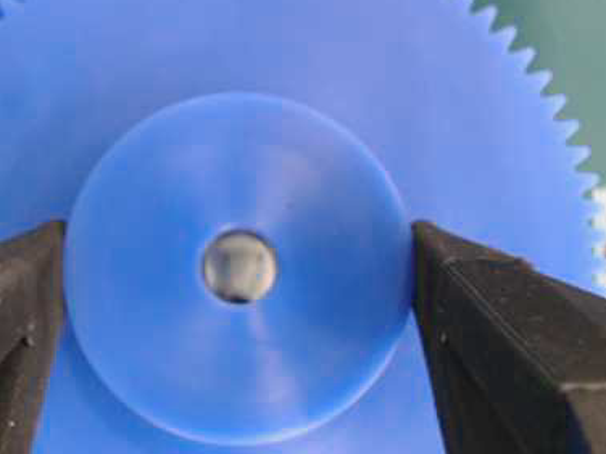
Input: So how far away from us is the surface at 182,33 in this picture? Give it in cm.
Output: Approximately 15.6 cm
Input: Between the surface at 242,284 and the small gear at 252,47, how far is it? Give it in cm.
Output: Approximately 3.7 cm
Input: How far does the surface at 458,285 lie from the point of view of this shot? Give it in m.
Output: Approximately 0.124 m
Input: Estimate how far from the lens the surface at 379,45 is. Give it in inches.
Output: Approximately 6.3 in
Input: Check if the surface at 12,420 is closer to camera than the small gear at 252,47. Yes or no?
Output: Yes
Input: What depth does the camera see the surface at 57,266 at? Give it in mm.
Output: Approximately 145 mm
